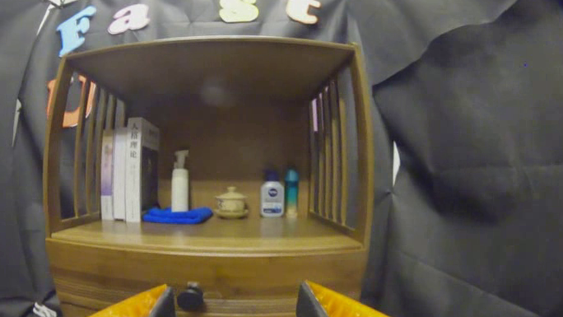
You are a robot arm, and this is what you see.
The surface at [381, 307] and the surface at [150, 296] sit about 1.112 m from each other.
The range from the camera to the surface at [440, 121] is 0.750 m.
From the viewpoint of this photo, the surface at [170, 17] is 1.065 m away.
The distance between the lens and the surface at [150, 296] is 0.109 m.
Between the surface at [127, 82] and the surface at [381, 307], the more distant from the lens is the surface at [381, 307].
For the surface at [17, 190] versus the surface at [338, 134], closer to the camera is the surface at [338, 134].
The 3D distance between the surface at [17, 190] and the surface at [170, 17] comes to 1.204 m.
